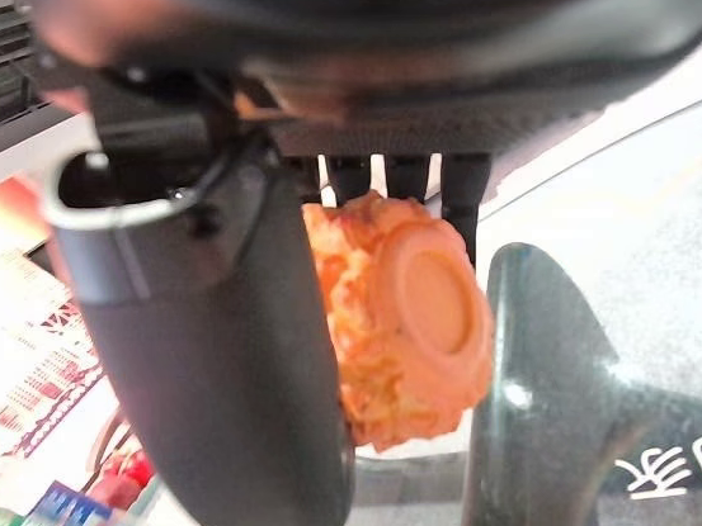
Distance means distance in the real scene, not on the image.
the point at (333, 373) to the point at (477, 181) dist ... 8 cm
the point at (609, 278) distance from lens ... 21 cm
camera depth of the point at (477, 181) ... 12 cm
measured depth of the point at (264, 517) ... 7 cm
the point at (333, 373) range from camera ... 7 cm
